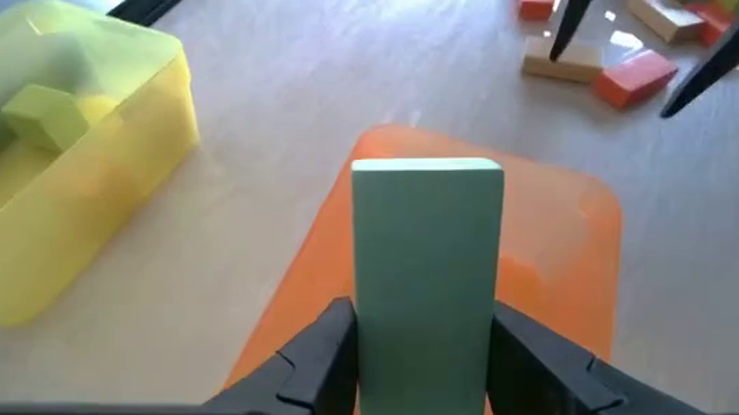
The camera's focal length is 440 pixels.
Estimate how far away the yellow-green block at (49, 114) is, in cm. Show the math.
Physical span ≈ 4.1 cm
Edge pixels: (25, 139), (69, 94)
Span in pixels = √((69 - 25)² + (139 - 94)²) = 63 px
Depth = focal length × physical span / span in pixels = 440 × 4.1 / 63 = 28.6 cm
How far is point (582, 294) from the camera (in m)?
0.20
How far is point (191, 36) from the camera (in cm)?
37.6
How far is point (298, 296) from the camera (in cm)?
18.8
